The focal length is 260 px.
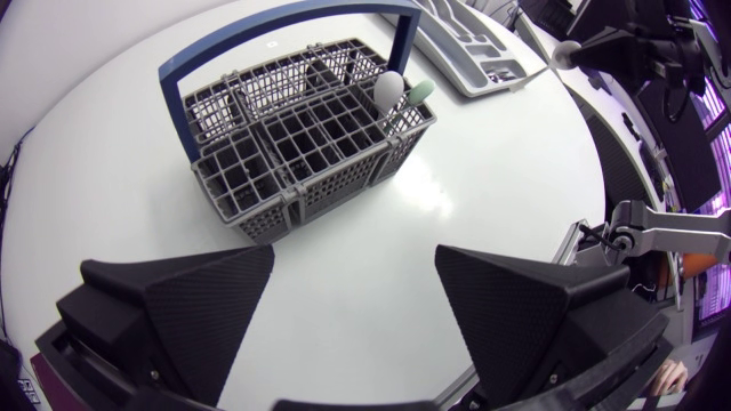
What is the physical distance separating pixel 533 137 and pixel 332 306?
1.649 ft

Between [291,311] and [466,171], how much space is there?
1.025 ft

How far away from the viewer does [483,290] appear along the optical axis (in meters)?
0.070

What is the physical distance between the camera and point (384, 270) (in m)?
0.293

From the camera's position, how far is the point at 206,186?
0.573 ft

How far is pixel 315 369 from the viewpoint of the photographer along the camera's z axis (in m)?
0.232

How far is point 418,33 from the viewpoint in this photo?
446mm

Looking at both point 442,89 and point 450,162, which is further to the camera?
point 442,89

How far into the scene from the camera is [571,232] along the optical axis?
0.353 m

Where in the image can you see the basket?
[299,137]

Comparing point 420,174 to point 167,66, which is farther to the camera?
point 420,174

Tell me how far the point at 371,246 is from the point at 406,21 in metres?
0.246

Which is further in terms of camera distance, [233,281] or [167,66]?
[167,66]

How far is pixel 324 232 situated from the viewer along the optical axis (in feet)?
0.985

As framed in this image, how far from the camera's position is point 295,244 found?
288 mm

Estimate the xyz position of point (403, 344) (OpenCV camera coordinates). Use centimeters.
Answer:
(5.7, 18.5, 25.9)

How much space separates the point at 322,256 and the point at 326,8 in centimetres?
24.7

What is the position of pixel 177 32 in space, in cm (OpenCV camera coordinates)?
(-40.9, -35.5, 41.5)
